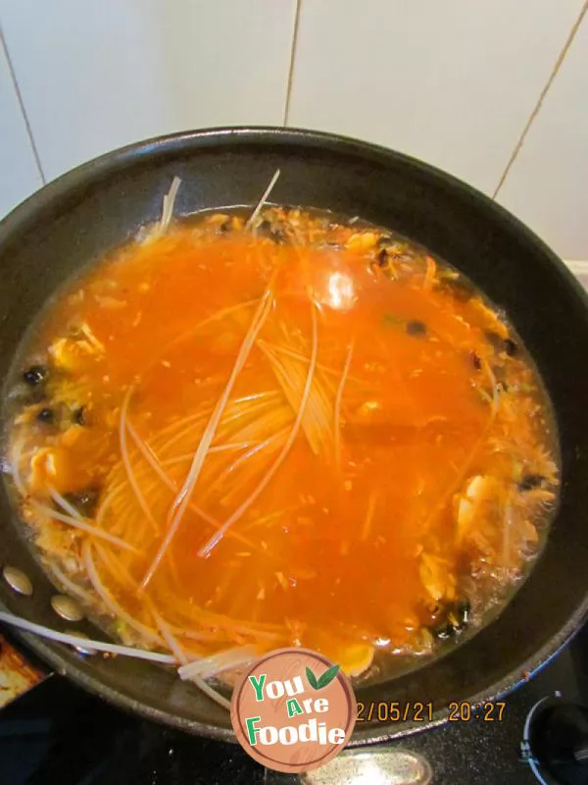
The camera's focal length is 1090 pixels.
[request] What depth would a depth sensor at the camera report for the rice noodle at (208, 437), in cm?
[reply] 44.1cm, roughly.
